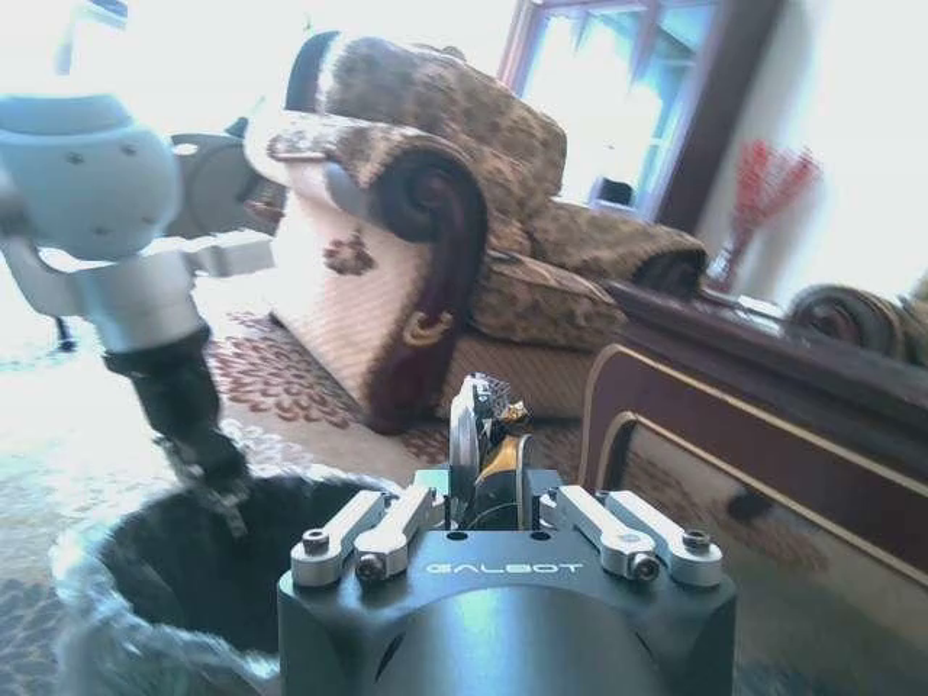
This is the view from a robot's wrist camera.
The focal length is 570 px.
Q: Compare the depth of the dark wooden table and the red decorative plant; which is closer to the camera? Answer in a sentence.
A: The dark wooden table and the red decorative plant differ in depth, and the closer of them is the dark wooden table.
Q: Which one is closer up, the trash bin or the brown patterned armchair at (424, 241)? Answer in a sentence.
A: The trash bin and the brown patterned armchair at (424, 241) differ in depth, and the closer of them is the trash bin.
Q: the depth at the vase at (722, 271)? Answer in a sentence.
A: The distance from the camera to the vase at (722, 271) is 284.6 cm.
